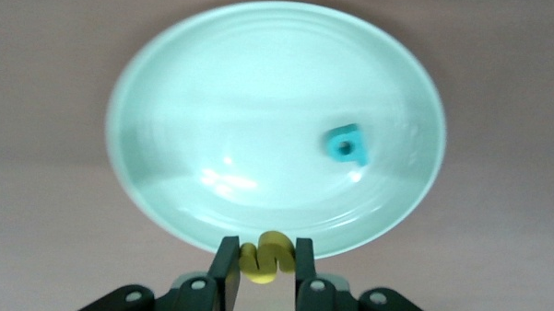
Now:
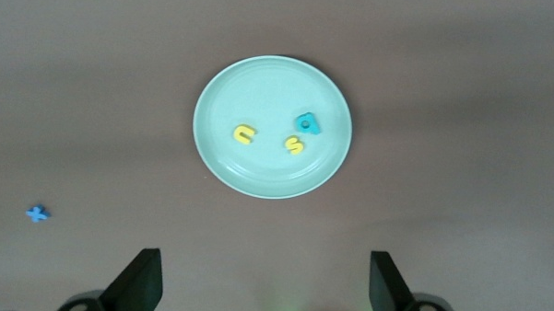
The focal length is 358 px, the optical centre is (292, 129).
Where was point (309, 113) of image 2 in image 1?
[355, 127]
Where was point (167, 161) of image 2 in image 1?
[72, 186]
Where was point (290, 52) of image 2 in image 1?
out of view
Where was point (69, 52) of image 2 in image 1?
out of view
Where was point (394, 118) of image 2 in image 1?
[511, 144]
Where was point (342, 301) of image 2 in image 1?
out of view
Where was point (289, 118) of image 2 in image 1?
[315, 132]
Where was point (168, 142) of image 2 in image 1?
[69, 155]
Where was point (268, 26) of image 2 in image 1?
out of view
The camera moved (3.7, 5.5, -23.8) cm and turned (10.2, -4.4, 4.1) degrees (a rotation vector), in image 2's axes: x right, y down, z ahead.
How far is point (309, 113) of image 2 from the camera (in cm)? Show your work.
In image 1: (355, 127)
Lens distortion: small
Without the rotation = (355, 127) rotated by (-10.2, 4.4, -4.1) degrees = (387, 186)
Shift in x = 387 - 309 = 78 px
Pixels from centre = 387 - 292 = 95 px
Depth = (focal length * move right - pixels from centre * move ahead) / shift = (358 * 3.7 - 95 * (-23.8)) / 78 = (1324.6 - (-2261)) / 78 = 3585.6 / 78 = 46.0 cm
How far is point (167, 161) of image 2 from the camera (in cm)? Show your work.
In image 1: (72, 186)
Lens distortion: small
Without the rotation = (72, 186) rotated by (-10.2, 4.4, -4.1) degrees = (106, 265)
Shift in y = 265 - 161 = 104 px
Pixels from centre = 265 - 129 = 136 px
Depth = (focal length * move down - pixels from centre * move ahead) / shift = (358 * 5.5 - 136 * (-23.8)) / 104 = (1969 - (-3236.8)) / 104 = 5205.8 / 104 = 50.1 cm
